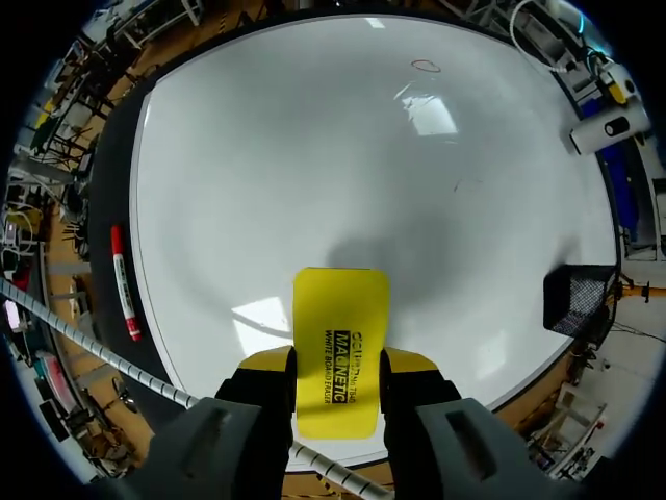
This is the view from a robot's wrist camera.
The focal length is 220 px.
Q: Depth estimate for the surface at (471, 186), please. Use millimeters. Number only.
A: 176
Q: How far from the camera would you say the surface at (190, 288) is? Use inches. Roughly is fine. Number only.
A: 7
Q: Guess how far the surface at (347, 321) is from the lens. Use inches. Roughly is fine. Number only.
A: 4
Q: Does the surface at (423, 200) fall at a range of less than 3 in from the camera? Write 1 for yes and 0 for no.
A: 0
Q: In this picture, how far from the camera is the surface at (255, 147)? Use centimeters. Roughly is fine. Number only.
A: 17
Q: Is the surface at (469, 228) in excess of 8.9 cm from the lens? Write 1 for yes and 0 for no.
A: 1
